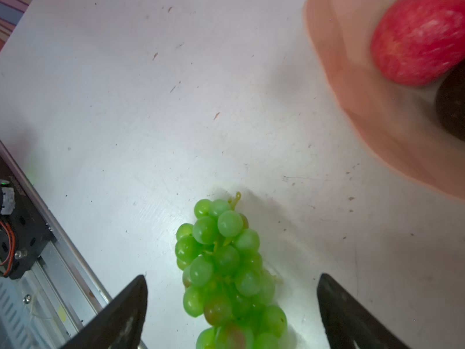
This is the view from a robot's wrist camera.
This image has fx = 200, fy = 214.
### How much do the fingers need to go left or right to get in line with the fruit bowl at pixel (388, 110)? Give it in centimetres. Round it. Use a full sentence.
Compared with the fingertips, the fruit bowl sits off to the side by 12 cm to the right.

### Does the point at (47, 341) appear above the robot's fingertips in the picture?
No.

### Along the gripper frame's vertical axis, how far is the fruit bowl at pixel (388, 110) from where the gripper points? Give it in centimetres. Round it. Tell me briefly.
It's 6 cm up.

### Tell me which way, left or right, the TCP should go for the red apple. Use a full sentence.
To grasp the red apple, the jaws have to slide right.

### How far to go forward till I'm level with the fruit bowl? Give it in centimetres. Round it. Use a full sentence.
For the fingertips to be even with the fruit bowl, the arm must advance 9 cm.

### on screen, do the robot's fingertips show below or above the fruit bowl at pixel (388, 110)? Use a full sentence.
The robot's fingertips appear below the fruit bowl at pixel (388, 110) in the picture.

